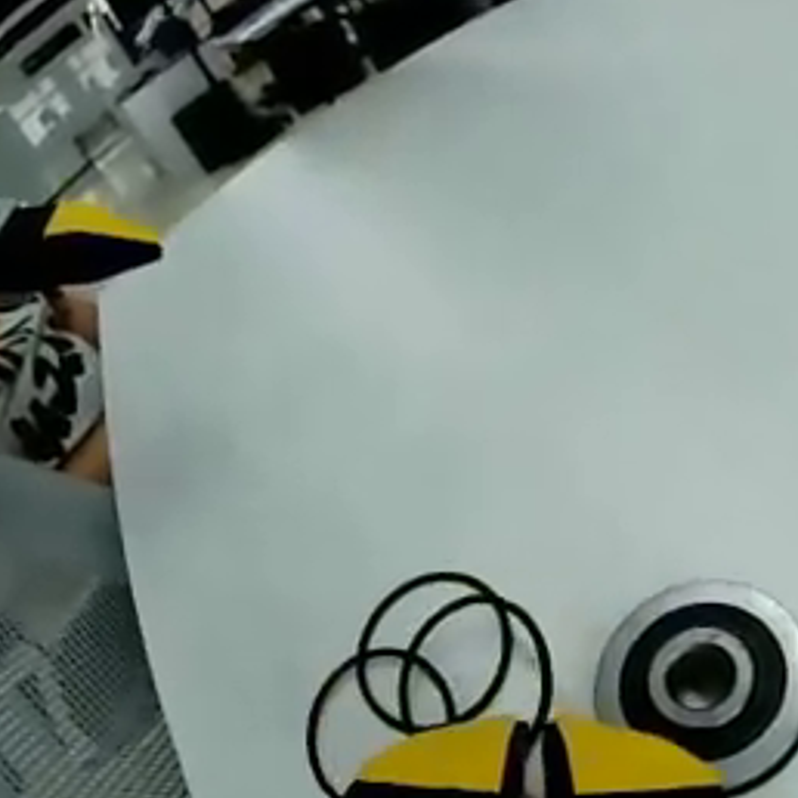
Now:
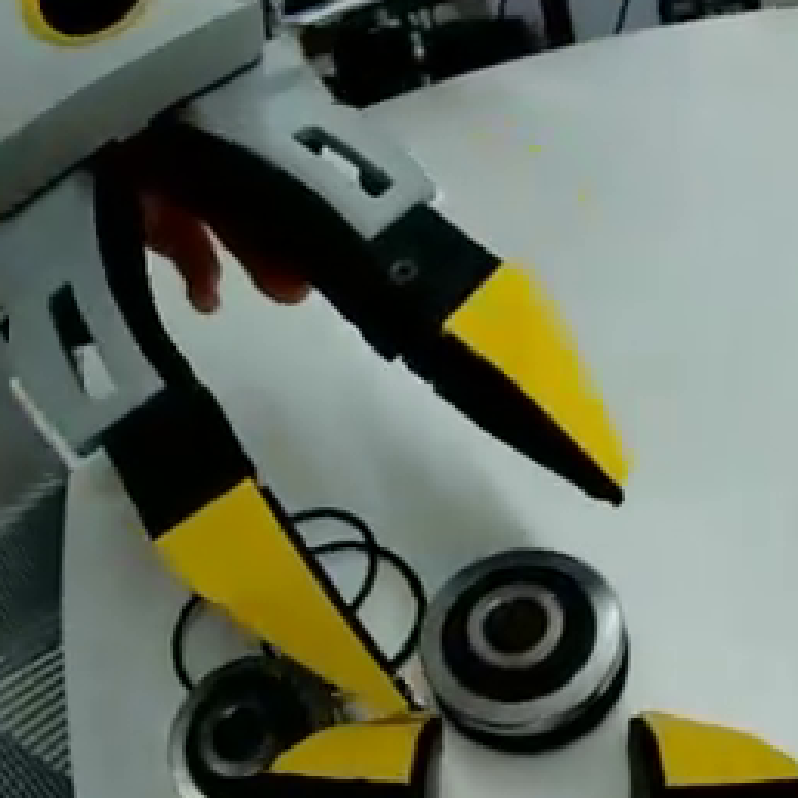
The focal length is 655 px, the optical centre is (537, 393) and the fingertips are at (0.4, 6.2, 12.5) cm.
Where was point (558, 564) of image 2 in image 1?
[720, 595]
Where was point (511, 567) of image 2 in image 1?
[677, 610]
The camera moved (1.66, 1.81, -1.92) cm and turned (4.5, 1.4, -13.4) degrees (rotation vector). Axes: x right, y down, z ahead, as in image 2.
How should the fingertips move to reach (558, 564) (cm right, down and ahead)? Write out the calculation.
In image 1: (720, 595)
Lens distortion: too large to triangulate
Depth ≈ 13.4 cm
Right of the camera = (x − centre x) × depth ÷ focal length = (558 − 537) × 13.4 ÷ 655 = 0.4 cm
Down from the camera = (y − centre y) × depth ÷ focal length = (564 − 393) × 13.4 ÷ 655 = 3.5 cm
From the fingertips = (right, down, depth) − fingertips = (0.4, 3.5, 13.4) − (0.4, 6.2, 12.5) = (0.0, -2.7, 0.9) cm
Is that point where the fingertips would close? no
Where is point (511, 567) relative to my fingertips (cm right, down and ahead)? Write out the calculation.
In image 1: (677, 610)
Lens distortion: small
Without the rotation = (677, 610) rotated by (-4.5, -1.4, 13.4) degrees = (603, 693)
Parallax in y = 693 − 567 = 126 px
Pixels from centre = 693 − 393 = 300 px
Depth = (focal length × move down − pixels from centre × move ahead) ÷ parallax = (655 × 1.81 − 300 × (-1.92)) ÷ 126 = (1185.55 − (-576)) ÷ 126 = 1761.55 ÷ 126 = 14.0 cm
Right of the camera = (x − centre x) × depth ÷ focal length = (511 − 537) × 14.0 ÷ 655 = -0.6 cm
Down from the camera = (y − centre y) × depth ÷ focal length = (567 − 393) × 14.0 ÷ 655 = 3.7 cm
From the fingertips = (right, down, depth) − fingertips = (-0.6, 3.7, 14.0) − (0.4, 6.2, 12.5) = (-1.0, -2.5, 1.5) cm
Is that point where the fingertips would close? no
